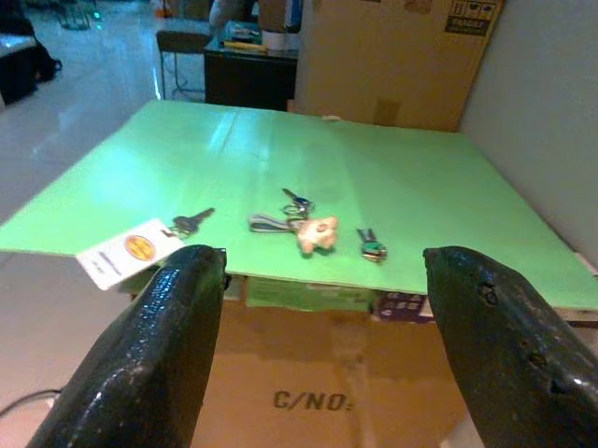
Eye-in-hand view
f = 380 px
Point (141, 256) — depth?
1. 60.2 cm
2. 34.7 cm
=> 2.
Let me know the depth of the small green-headed key at (371, 245).
1. 39.8 cm
2. 87.5 cm
=> 1.
Estimate depth: the white tag at (130, 249).
1. 62.2 cm
2. 35.3 cm
3. 109.8 cm
=> 2.
Looking at this photo, what's the depth of point (106, 249)?
1. 35.0 cm
2. 10.5 cm
3. 15.7 cm
4. 23.5 cm
=> 1.
ok so point (126, 184) and point (348, 390), which one is further away from the camera in this shot
1. point (348, 390)
2. point (126, 184)
=> 1.
Estimate depth: point (337, 363).
1. 85.2 cm
2. 31.6 cm
3. 51.9 cm
4. 139.8 cm
=> 3.
Under 25 cm from the camera, point (212, 206)?
1. No
2. Yes
=> 1.
Can you tell how far point (153, 189) is from the camera?
1. 30.7 cm
2. 45.2 cm
3. 66.5 cm
=> 2.
